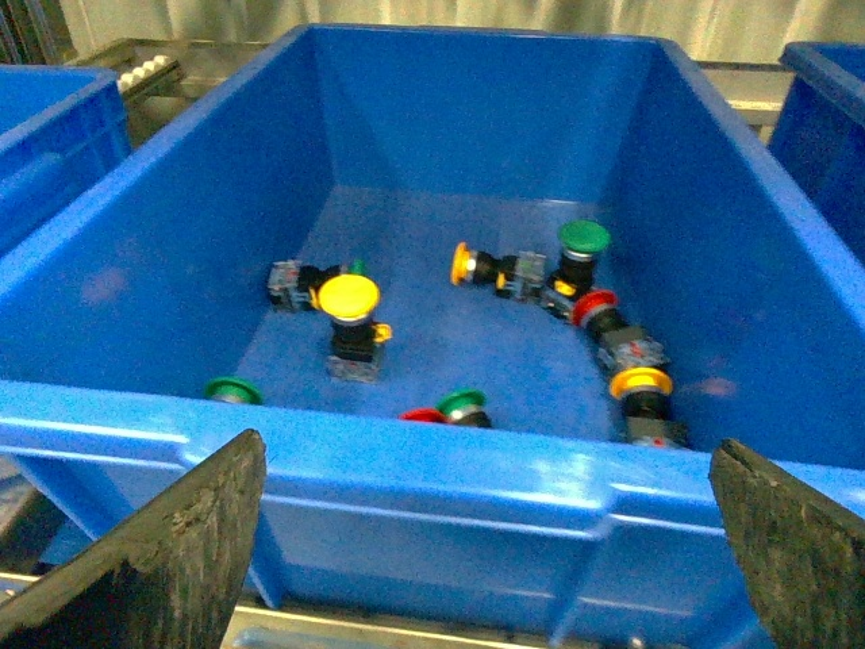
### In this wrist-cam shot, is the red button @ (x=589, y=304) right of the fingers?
Yes

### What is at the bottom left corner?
A dark, pointed gripper finger.

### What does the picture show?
A blue plastic bin holding several black push-button parts with green, red and yellow caps, seen between two gripper fingers.

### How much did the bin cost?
Can't tell from the photo.

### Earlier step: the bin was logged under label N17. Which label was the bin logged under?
The bin was logged under label N17.

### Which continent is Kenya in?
Kenya is in Africa.

